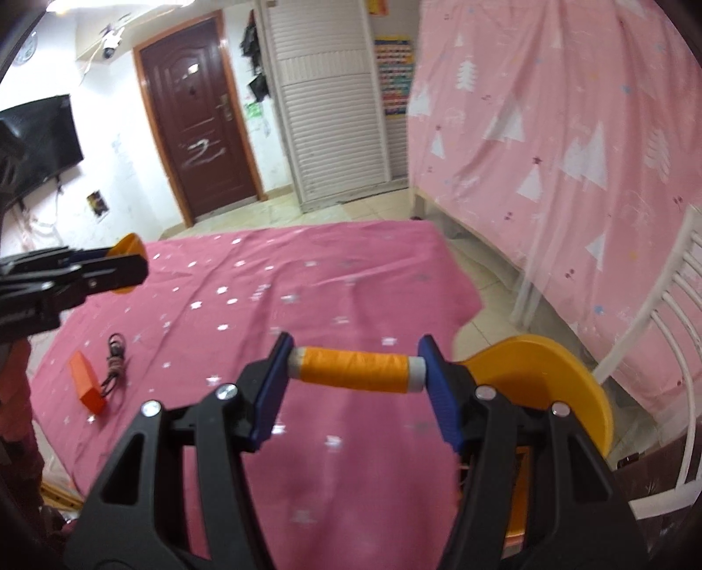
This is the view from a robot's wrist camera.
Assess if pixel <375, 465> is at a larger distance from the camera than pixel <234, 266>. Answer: No
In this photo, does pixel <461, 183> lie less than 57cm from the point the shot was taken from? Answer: No
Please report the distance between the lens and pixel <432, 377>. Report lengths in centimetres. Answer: 9.5cm
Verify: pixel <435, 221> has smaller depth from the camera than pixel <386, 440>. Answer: No
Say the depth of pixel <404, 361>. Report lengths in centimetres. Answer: 10.5cm
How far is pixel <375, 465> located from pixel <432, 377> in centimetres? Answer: 7.4cm
